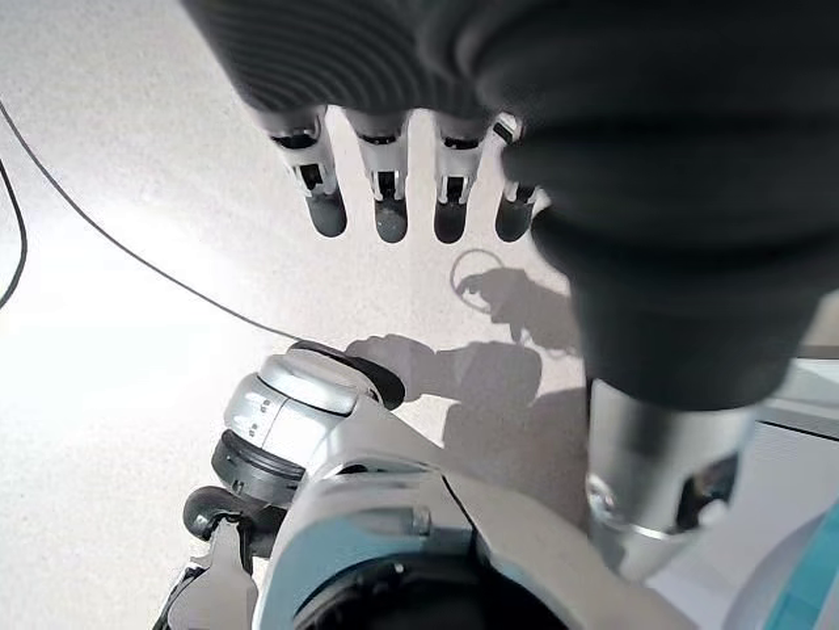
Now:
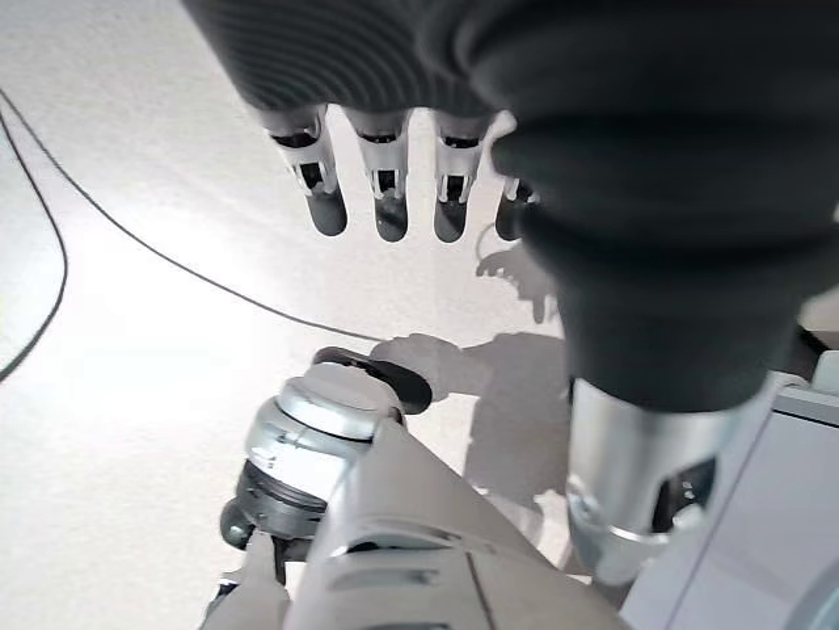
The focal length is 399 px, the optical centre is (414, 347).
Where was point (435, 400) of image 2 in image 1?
[407, 400]
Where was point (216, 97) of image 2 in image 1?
[205, 92]
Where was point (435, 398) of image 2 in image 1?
[408, 397]
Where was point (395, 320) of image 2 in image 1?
[371, 318]
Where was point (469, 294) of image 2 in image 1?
[445, 297]
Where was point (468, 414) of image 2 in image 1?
[440, 415]
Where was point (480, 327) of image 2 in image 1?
[455, 331]
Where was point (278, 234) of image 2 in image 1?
[259, 227]
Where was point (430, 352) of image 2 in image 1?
[404, 352]
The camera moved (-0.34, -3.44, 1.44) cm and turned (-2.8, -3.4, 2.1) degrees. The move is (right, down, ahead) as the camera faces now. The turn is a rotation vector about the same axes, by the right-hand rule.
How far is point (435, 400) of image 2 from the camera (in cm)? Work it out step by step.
In image 1: (407, 400)
Lens distortion: small
Without the rotation = (407, 400) rotated by (2.8, 3.4, -2.1) degrees = (432, 380)
Shift in y = 380 - 400 = -20 px
Pixels from centre = 380 - 347 = 33 px
Depth = (focal length · move down - pixels from centre · move ahead) / shift = (399 · (-3.44) - 33 · 1.44) / (-20) = (-1372.56 - 47.52) / (-20) = -1420.08 / (-20) = 71.0 cm
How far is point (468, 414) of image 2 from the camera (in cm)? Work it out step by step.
In image 1: (440, 415)
Lens distortion: small
Without the rotation = (440, 415) rotated by (2.8, 3.4, -2.1) degrees = (466, 394)
Shift in y = 394 - 414 = -20 px
Pixels from centre = 394 - 347 = 47 px
Depth = (focal length · move down - pixels from centre · move ahead) / shift = (399 · (-3.44) - 47 · 1.44) / (-20) = (-1372.56 - 67.68) / (-20) = -1440.24 / (-20) = 72.0 cm
